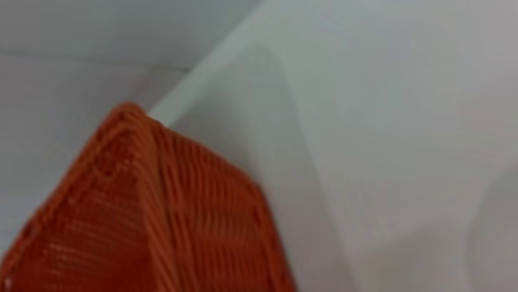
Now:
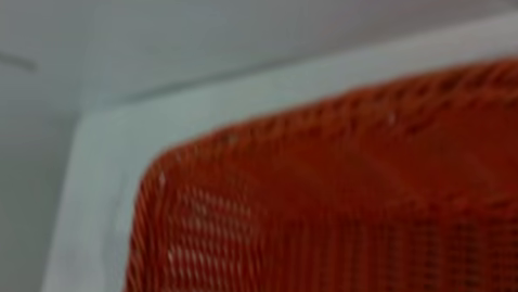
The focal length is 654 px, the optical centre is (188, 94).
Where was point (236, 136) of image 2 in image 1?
[34, 226]
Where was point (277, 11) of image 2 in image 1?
[47, 130]
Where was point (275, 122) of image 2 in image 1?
[48, 204]
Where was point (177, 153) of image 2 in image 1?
[8, 258]
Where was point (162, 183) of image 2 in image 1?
[8, 286]
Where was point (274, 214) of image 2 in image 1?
[102, 279]
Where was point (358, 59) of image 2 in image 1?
hidden
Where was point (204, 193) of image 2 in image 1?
[44, 283]
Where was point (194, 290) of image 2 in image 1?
out of view
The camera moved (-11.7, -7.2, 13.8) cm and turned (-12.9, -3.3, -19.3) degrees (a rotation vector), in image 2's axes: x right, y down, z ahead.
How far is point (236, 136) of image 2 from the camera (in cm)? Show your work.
In image 1: (34, 226)
Lens distortion: small
Without the rotation = (34, 226) rotated by (12.9, 3.3, 19.3) degrees = (65, 29)
Shift in x = 65 - 236 = -171 px
Pixels from centre = 65 - 188 = -123 px
Depth = (focal length * move right - pixels from centre * move ahead) / shift = (654 * (-11.7) - (-123) * 13.8) / (-171) = (-7651.8 - (-1697.4)) / (-171) = -5954.4 / (-171) = 34.8 cm
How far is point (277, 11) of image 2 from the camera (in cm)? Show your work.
In image 1: (47, 130)
Lens distortion: small
Without the rotation = (47, 130) rotated by (12.9, 3.3, 19.3) degrees = (104, -58)
Shift in x = 104 - 277 = -173 px
Pixels from centre = 104 - 188 = -84 px
Depth = (focal length * move right - pixels from centre * move ahead) / shift = (654 * (-11.7) - (-84) * 13.8) / (-173) = (-7651.8 - (-1159.2)) / (-173) = -6492.6 / (-173) = 37.5 cm
